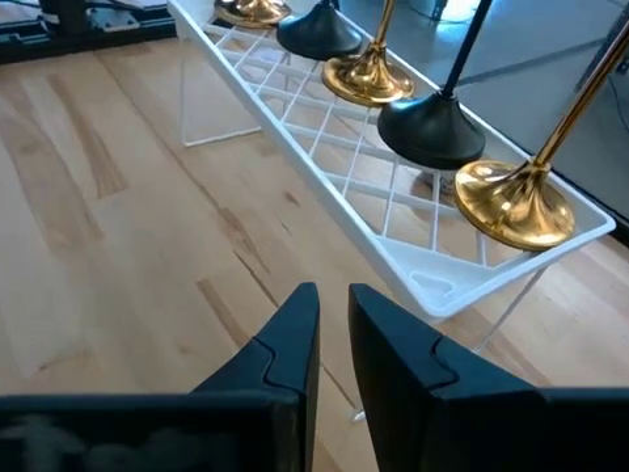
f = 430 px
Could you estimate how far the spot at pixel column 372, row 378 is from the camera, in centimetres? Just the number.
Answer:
8.7
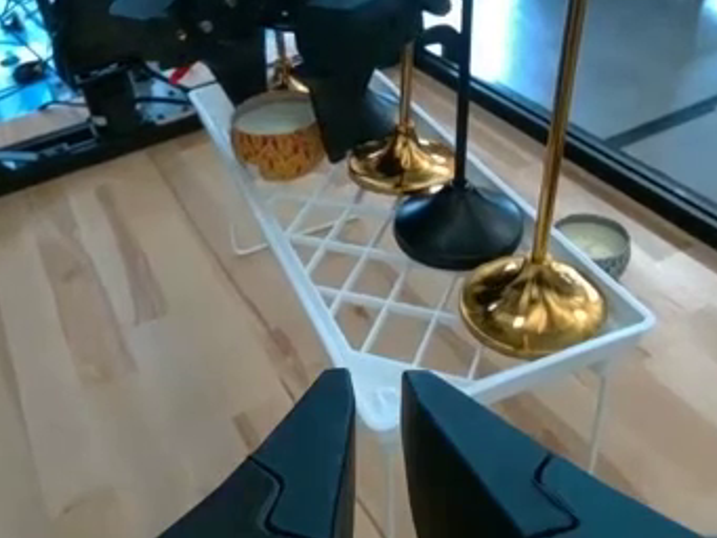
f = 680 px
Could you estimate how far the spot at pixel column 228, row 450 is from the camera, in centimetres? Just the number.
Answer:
44.9
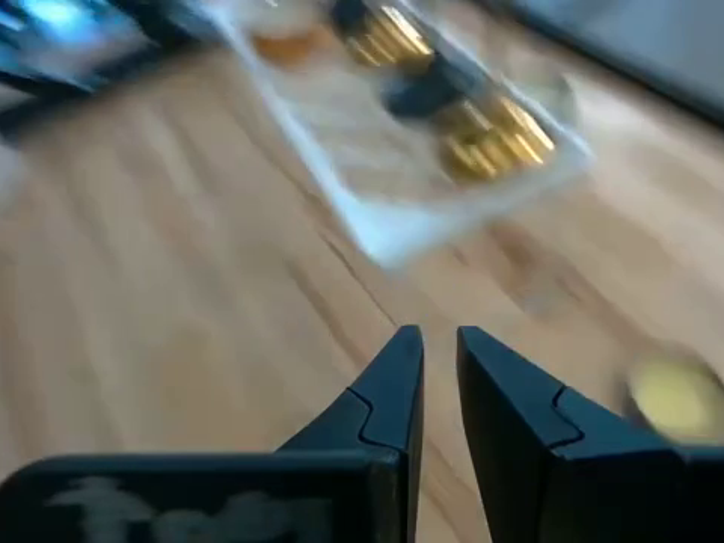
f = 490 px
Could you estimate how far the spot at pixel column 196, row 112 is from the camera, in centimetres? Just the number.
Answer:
61.9
